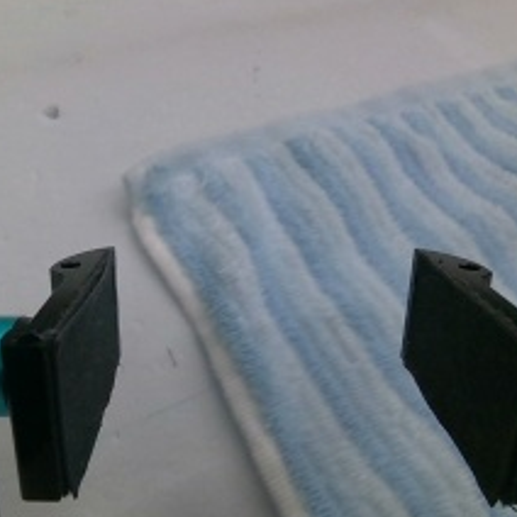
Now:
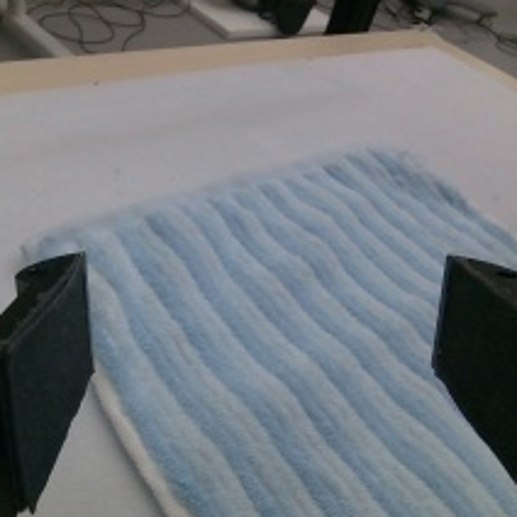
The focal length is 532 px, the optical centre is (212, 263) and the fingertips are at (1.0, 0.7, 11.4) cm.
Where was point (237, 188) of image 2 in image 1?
[408, 106]
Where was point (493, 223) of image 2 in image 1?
out of view
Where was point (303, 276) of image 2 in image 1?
[507, 238]
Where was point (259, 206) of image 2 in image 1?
[439, 132]
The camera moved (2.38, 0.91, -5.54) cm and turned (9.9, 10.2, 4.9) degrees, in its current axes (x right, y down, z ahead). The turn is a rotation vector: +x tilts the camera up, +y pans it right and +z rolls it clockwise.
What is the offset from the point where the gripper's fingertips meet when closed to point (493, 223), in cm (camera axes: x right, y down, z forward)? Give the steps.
Same point in image 1: out of view, so can't triangulate
Depth ~ 32.1 cm
Right of the camera ~ 17.1 cm
Down from the camera ~ -2.5 cm
From the fingertips = (right, down, depth) - fingertips = (17.1, -2.5, 32.1) - (1.0, 0.7, 11.4) = (16.1, -3.2, 20.7) cm
Between the fingers? no
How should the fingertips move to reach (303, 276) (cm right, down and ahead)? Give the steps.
Same point in image 1: (507, 238)
Lens distortion: small
With the camera's turn undone = (507, 238) rotated by (-9.9, -10.2, -4.9) degrees = (395, 309)
Parallax in x = 395 - 303 = 92 px
Pixels from centre = 395 - 212 = 183 px
Depth = (focal length * move right - pixels from centre * move ahead) / parallax = (532 * 2.38 - 183 * (-5.54)) / 92 = (1266.16 - (-1013.82)) / 92 = 2279.98 / 92 = 24.8 cm
Right of the camera = (x - centre x) * depth / focal length = (303 - 212) * 24.8 / 532 = 4.2 cm
Down from the camera = (y - centre y) * depth / focal length = (276 - 263) * 24.8 / 532 = 0.6 cm
From the fingertips = (right, down, depth) - fingertips = (4.2, 0.6, 24.8) - (1.0, 0.7, 11.4) = (3.2, -0.1, 13.4) cm
Between the fingers? no
